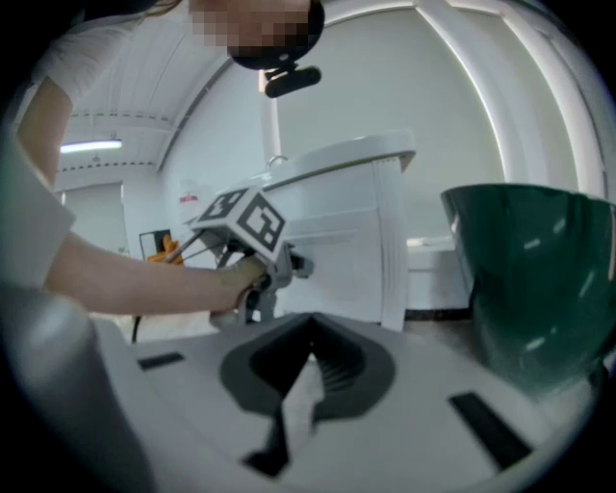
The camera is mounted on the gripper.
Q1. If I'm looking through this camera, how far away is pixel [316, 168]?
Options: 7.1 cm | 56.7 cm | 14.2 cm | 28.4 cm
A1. 28.4 cm

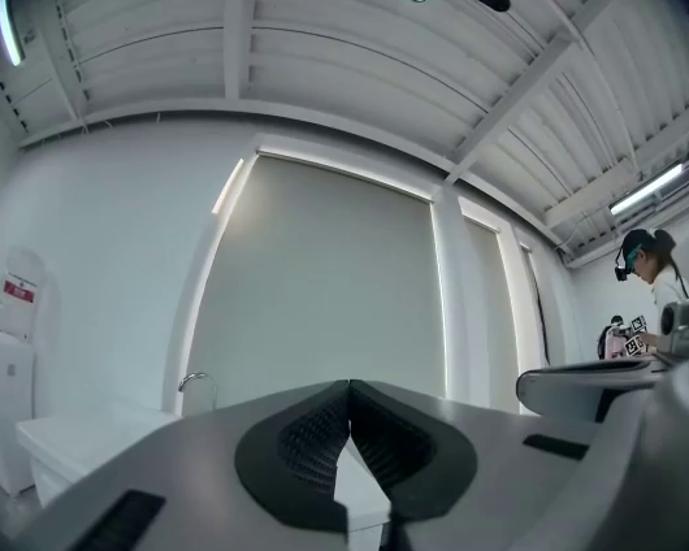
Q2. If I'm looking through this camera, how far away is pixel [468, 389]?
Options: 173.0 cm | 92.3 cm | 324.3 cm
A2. 92.3 cm

